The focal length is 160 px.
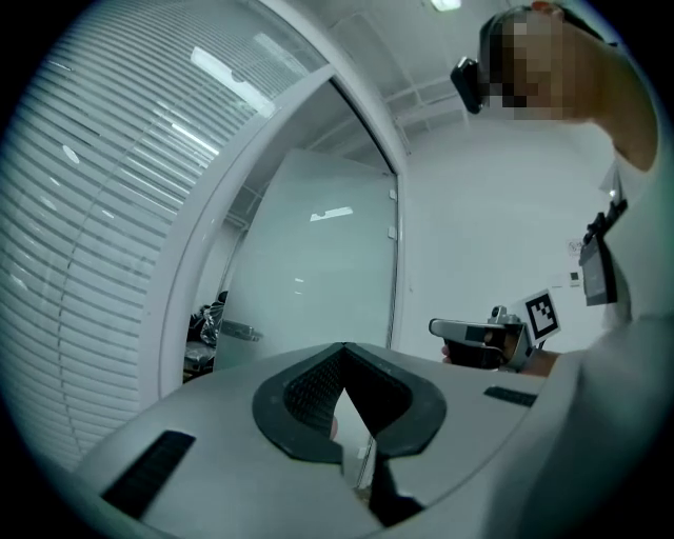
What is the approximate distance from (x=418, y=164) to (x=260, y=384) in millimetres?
2050

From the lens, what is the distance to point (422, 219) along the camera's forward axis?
119.8 cm

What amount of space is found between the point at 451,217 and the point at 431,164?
0.753 meters

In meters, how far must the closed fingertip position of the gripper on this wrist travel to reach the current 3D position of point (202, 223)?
0.265

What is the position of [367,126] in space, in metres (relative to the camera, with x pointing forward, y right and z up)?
(0.861, 0.201, 0.975)

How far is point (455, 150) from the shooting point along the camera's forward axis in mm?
1215

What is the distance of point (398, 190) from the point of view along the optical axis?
1.159m

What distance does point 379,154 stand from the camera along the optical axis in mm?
1033

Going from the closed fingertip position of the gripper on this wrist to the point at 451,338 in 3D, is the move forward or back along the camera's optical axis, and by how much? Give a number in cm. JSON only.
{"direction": "forward", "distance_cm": 7.7}

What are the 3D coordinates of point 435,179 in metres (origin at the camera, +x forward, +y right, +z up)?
(1.254, 0.930, 0.856)

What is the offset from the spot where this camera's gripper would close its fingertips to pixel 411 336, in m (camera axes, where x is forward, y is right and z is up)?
(0.827, 0.471, -0.383)

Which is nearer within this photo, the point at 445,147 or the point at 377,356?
the point at 377,356

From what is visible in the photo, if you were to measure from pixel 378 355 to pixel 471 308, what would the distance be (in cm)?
106.6

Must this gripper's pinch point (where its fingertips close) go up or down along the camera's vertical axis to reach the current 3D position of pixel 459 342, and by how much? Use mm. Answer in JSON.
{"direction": "down", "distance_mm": 49}

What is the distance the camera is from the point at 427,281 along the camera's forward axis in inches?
39.87

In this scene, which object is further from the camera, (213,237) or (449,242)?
(449,242)

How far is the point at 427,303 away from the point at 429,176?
123.8cm

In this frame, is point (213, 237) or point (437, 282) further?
point (437, 282)

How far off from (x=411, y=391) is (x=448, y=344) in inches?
8.17

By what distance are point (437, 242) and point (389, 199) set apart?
0.481 metres

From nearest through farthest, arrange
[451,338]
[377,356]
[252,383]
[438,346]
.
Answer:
[252,383] → [377,356] → [451,338] → [438,346]

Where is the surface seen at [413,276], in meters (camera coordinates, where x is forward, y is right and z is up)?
(1.077, 0.543, -0.050)

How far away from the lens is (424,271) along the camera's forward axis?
1047 millimetres

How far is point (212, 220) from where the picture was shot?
0.690ft

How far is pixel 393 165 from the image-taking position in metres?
1.150

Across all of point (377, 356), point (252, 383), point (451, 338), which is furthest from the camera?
point (451, 338)

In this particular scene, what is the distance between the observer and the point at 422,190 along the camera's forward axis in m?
1.300
